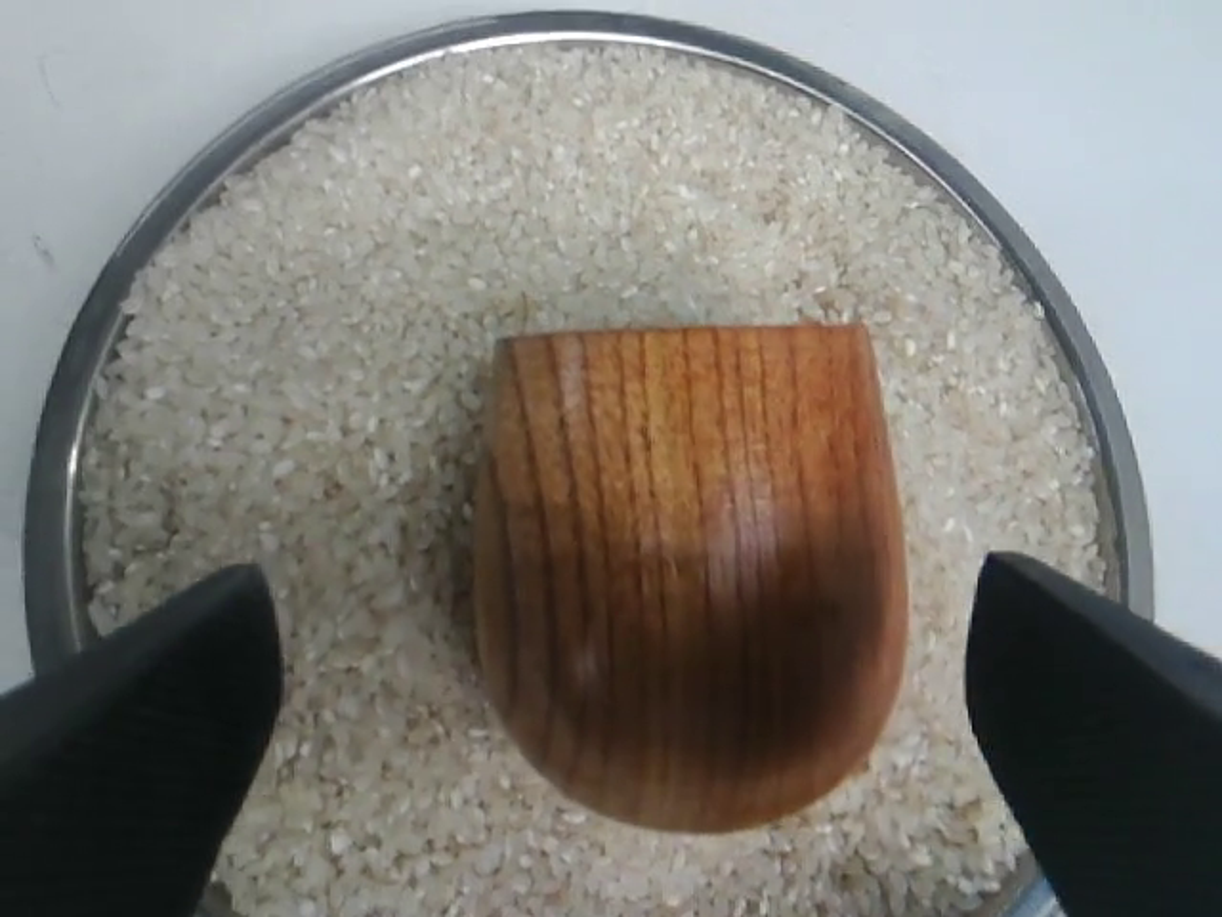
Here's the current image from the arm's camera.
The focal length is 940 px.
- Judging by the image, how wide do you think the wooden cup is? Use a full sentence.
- The real-world width of the wooden cup is close to 67 millimeters.
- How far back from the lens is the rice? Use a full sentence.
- The distance between the lens and the rice is 195 millimeters.
